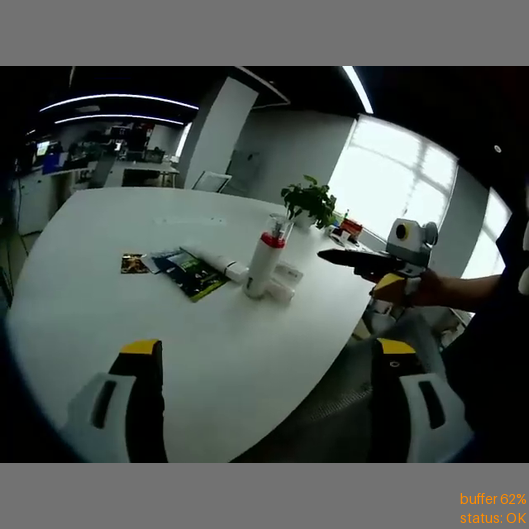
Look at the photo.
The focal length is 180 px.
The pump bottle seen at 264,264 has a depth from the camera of 311 mm.
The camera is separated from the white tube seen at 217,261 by 370 mm.
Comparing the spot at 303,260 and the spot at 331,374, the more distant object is the spot at 303,260.
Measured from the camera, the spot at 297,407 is 179 mm away.
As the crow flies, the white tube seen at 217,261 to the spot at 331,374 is 322 mm.
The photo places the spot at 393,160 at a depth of 1633 mm.
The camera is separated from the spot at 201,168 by 2414 mm.
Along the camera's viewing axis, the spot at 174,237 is 438 mm out.
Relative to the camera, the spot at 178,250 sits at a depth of 386 mm.
